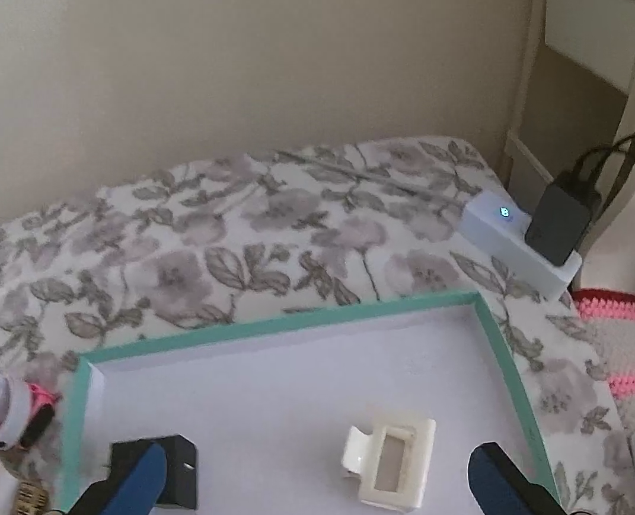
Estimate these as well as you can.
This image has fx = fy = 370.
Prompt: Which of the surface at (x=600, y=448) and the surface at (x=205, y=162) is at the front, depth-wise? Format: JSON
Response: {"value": "surface at (x=600, y=448)"}

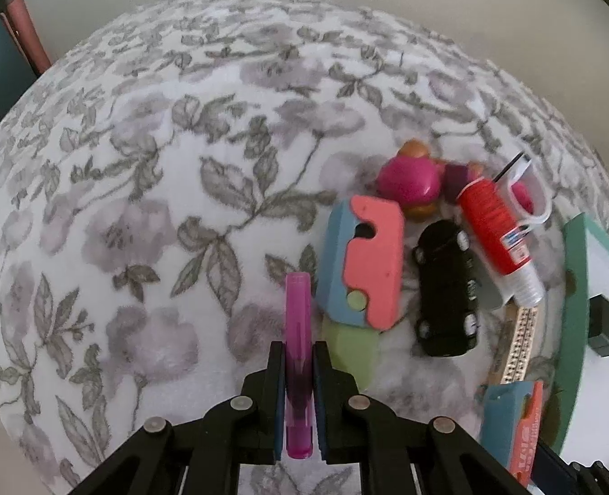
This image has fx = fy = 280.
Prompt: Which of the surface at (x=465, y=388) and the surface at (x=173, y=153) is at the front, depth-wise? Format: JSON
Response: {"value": "surface at (x=465, y=388)"}

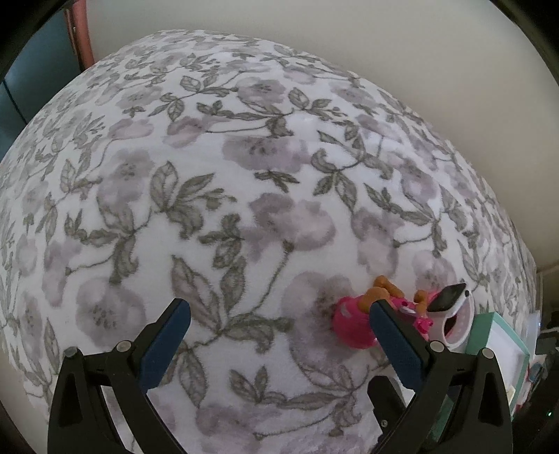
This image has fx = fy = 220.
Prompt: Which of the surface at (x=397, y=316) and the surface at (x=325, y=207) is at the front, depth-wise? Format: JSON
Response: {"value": "surface at (x=397, y=316)"}

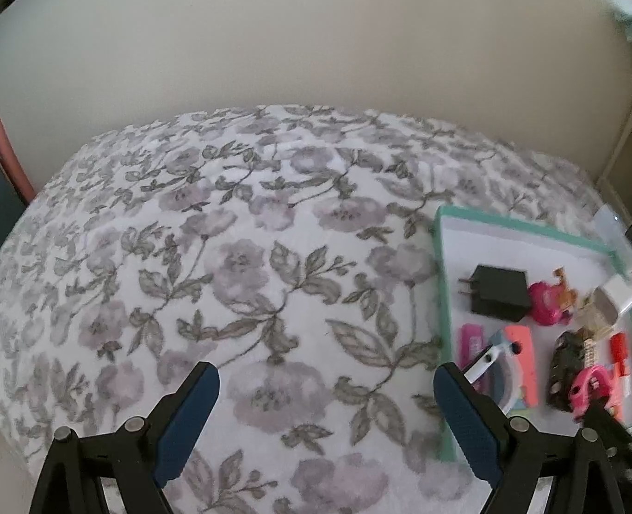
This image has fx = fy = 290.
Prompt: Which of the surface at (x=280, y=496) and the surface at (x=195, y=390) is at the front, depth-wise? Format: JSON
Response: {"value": "surface at (x=195, y=390)"}

